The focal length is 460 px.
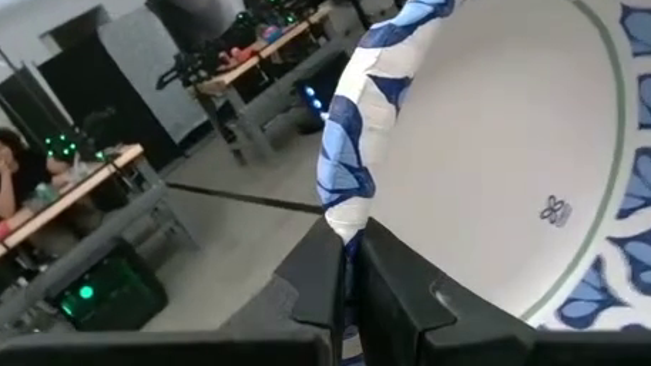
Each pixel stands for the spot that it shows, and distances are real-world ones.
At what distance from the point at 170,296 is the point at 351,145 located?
9.079 feet

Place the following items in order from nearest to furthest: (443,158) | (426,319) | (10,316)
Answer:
(426,319) → (443,158) → (10,316)

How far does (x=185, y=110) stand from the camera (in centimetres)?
363.0

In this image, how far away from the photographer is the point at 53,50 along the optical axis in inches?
127.14

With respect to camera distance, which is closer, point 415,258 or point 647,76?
point 415,258

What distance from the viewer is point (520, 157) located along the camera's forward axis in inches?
7.18

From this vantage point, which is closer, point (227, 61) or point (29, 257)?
point (29, 257)

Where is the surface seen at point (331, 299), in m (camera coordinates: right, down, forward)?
(0.001, 0.017, 0.068)

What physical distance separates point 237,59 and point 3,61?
1665mm

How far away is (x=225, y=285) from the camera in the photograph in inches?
96.97

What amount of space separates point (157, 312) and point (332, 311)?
2712 millimetres

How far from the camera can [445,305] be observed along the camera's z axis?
6.6cm

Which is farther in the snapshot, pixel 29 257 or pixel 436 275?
pixel 29 257

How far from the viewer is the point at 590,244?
7.61 inches

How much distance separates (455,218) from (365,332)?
0.09 m

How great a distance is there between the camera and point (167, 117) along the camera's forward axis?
3.56 meters

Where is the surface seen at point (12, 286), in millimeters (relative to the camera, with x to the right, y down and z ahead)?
(-1706, 567, 2436)

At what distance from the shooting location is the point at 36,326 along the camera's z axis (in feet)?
8.18

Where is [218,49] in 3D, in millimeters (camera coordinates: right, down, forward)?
(-691, -864, 2904)

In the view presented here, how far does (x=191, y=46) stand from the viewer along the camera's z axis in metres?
2.91

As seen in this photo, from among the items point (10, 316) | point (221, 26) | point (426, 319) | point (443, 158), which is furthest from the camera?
point (221, 26)

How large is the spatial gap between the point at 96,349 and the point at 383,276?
0.161 feet

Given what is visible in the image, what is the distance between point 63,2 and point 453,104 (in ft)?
12.81
